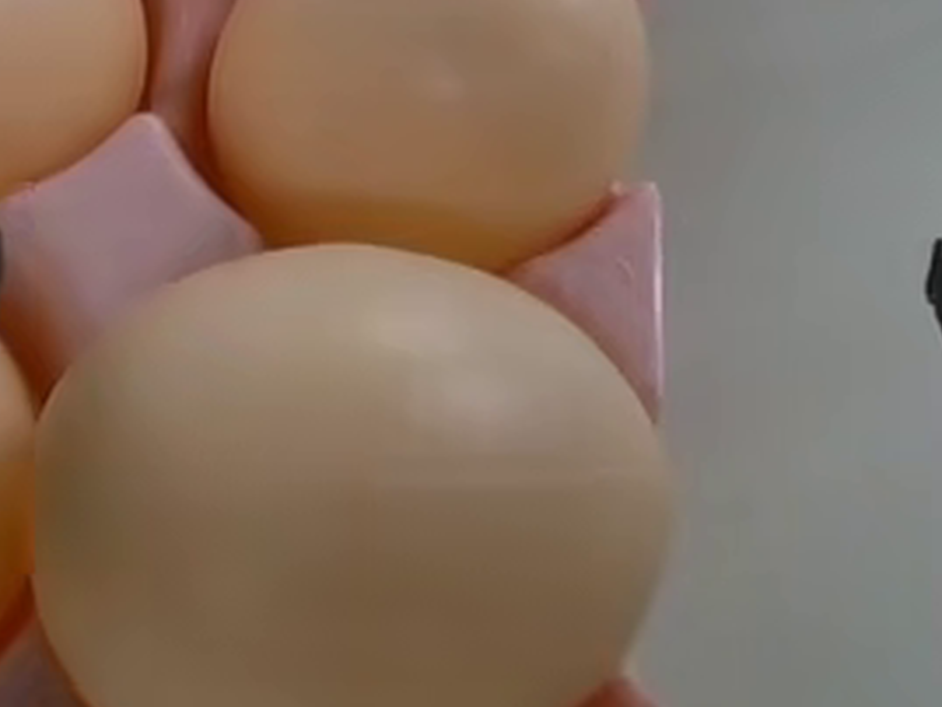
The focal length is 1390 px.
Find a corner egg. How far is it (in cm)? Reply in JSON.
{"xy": [355, 516], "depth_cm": 8.5}
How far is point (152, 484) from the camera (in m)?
0.088
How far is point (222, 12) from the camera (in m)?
0.135
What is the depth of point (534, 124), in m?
0.119
